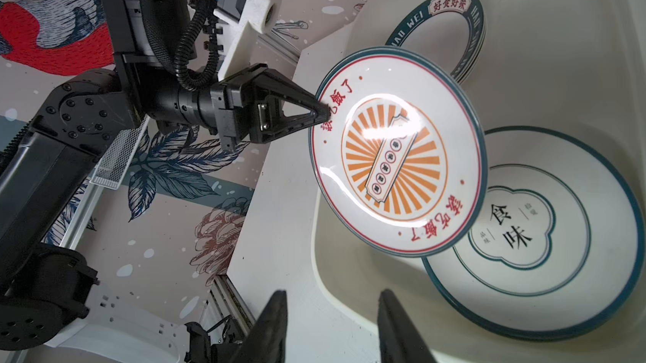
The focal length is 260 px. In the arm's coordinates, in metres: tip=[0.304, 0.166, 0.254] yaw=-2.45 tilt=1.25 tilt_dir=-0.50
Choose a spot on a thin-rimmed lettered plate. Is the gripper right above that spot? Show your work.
Thin-rimmed lettered plate: at (398, 155)
Going straight down, the gripper lands at: (524, 325)
Error right in the image ≈ -0.021 m
Error up in the image ≈ 0.119 m
Image right, in the arm's axes = (cos(yaw), sin(yaw)) = (cos(-2.45), sin(-2.45)) = (-0.770, -0.638)
Image up, in the arm's axes = (-sin(yaw), cos(yaw)) = (0.638, -0.770)
Move = error right * image right + error up * image up = -0.021 * (-0.770, -0.638) + 0.119 * (0.638, -0.770) = (0.092, -0.078) m
New position = tip + move = (0.304, 0.166) + (0.092, -0.078) = (0.396, 0.088) m
Distance to move = sqrt(0.092^2 + (-0.078)^2) = 0.121 m
Lined up (within 0.02 m)? 0.121 >= 0.02, so no
